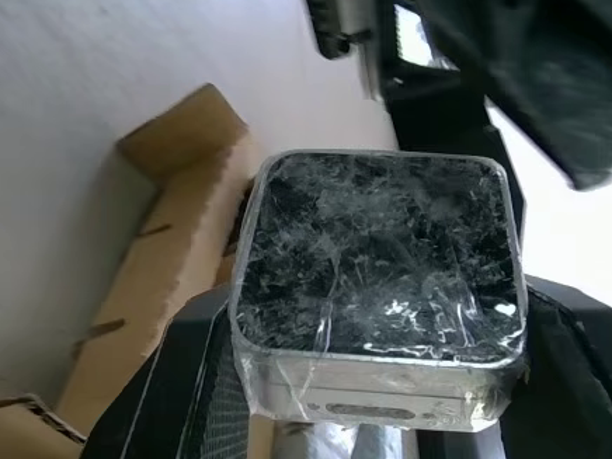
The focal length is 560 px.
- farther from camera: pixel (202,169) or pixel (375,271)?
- Pixel (202,169)
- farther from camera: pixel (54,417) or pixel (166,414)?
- Pixel (54,417)
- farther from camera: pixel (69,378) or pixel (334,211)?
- Pixel (69,378)
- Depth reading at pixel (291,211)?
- 9.1 centimetres
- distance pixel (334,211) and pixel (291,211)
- 0.7 centimetres
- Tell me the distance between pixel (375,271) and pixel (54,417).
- 8.0 centimetres
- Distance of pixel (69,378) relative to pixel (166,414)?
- 12.0 centimetres
